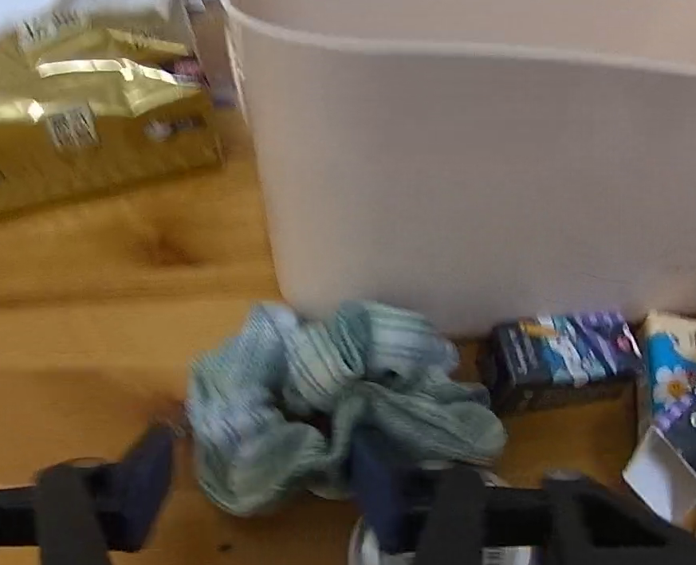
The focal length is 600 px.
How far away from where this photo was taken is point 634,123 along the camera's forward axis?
0.130 metres

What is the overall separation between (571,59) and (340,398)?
0.100 m

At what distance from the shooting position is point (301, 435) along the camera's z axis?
14.4cm

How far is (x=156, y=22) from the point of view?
0.818 feet

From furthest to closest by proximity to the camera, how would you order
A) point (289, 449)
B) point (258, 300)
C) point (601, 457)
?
1. point (258, 300)
2. point (601, 457)
3. point (289, 449)

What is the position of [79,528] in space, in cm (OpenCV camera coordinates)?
(-3.8, 3.6, 7.4)

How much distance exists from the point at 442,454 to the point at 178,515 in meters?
0.082

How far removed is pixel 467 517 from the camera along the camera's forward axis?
0.280ft

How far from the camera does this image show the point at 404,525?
3.88 inches

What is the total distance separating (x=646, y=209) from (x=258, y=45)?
115 mm

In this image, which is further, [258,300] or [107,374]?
[258,300]

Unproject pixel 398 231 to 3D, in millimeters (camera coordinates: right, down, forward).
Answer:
(13, -14, 158)

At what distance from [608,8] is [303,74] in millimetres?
278

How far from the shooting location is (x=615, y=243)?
0.547 feet

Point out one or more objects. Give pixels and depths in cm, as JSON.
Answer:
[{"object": "beige plastic bin", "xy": [502, 158], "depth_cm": 13.7}, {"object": "crumpled green striped cloth", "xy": [335, 406], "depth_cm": 15.2}]

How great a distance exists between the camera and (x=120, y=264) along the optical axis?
0.238 m

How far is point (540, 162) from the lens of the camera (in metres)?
0.139
